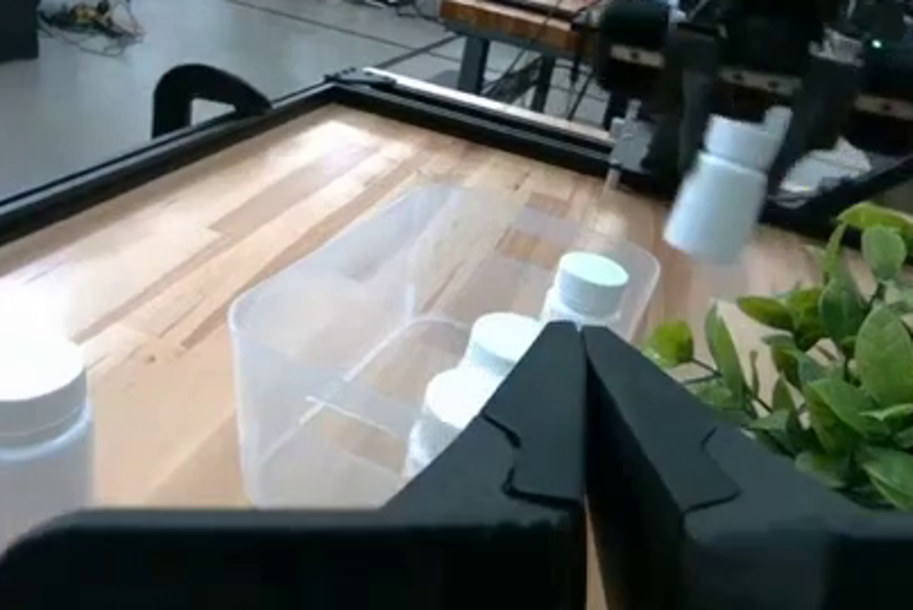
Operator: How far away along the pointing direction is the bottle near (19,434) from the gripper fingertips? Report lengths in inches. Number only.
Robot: 3.6
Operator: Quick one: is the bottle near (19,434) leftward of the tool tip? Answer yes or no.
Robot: Yes
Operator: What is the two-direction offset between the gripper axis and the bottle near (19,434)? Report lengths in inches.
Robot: 6.4 to the left; 3.0 down
